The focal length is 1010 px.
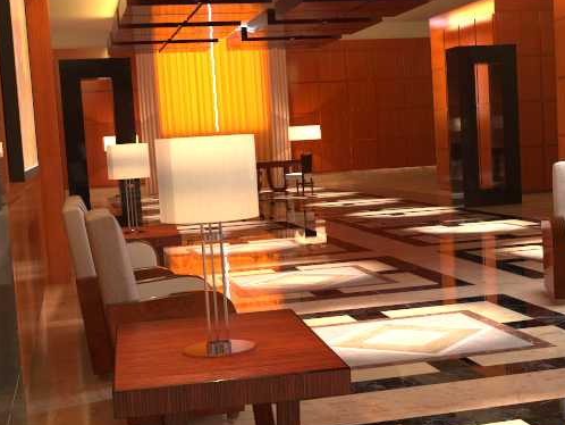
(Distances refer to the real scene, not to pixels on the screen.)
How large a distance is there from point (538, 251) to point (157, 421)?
20.2 feet

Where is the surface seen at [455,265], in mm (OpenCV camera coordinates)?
(1589, 484, 9147)

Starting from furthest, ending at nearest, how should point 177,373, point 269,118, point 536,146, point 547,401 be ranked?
1. point 269,118
2. point 536,146
3. point 547,401
4. point 177,373

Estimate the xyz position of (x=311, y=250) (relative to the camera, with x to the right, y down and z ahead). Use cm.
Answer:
(32, 42, 1107)

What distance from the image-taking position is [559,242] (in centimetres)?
678

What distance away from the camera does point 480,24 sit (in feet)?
59.4

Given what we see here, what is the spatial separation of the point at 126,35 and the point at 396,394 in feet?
49.5

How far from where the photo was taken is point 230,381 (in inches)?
120

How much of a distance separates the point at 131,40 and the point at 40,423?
1572 centimetres

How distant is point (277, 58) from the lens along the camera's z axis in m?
26.4

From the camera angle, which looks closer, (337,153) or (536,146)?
(536,146)

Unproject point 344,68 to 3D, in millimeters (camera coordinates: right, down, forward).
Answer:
(1659, -3831, 26897)

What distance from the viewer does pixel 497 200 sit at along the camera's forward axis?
15638 mm

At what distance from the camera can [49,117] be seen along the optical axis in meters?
9.50

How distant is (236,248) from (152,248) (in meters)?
4.65

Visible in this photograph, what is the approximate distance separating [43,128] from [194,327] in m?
5.99

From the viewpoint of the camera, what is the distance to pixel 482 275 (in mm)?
8409

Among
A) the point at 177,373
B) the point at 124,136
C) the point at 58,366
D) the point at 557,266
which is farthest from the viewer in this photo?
the point at 124,136

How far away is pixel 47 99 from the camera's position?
949 centimetres

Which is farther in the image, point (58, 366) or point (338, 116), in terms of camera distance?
point (338, 116)

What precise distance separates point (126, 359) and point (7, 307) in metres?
0.74

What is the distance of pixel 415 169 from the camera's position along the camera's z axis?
2754cm

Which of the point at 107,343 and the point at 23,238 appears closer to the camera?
the point at 23,238
